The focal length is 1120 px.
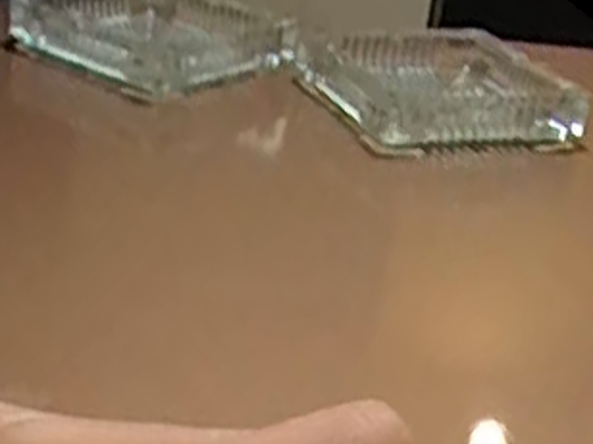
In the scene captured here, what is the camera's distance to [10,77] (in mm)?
922

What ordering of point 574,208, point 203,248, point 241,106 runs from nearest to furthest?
point 203,248 → point 574,208 → point 241,106

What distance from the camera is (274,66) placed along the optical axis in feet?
3.309

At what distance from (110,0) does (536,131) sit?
39.4 centimetres

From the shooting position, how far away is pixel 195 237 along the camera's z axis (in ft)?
2.130

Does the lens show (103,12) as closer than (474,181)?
No

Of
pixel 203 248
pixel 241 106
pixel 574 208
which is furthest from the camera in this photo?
pixel 241 106

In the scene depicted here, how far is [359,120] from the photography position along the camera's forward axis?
33.89 inches

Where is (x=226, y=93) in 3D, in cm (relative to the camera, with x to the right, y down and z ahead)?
(-5.9, -10.9, 94.9)

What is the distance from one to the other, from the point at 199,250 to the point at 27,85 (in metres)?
0.353

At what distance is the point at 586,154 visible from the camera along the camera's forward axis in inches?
35.42

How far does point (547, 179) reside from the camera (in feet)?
2.833

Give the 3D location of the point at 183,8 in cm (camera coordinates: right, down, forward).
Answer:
(-10.8, -20.5, 107.8)

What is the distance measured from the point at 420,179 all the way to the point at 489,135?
8.2 centimetres

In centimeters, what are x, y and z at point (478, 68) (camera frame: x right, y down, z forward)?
(16.4, -13.9, 102.5)

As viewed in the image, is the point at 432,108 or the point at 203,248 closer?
the point at 203,248

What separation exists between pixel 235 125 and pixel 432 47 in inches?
8.41

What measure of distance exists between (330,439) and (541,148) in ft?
2.555

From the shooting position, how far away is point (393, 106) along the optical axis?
846 mm

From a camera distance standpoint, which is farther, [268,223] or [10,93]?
[10,93]

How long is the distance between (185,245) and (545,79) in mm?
412

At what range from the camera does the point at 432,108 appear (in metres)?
0.867

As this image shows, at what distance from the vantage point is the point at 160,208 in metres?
0.652
